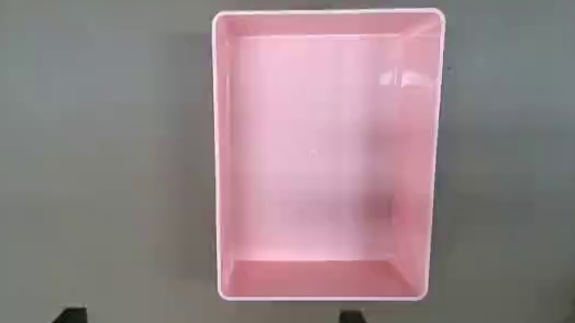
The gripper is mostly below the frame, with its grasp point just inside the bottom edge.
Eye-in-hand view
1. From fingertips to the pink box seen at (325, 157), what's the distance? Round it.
0.43 m
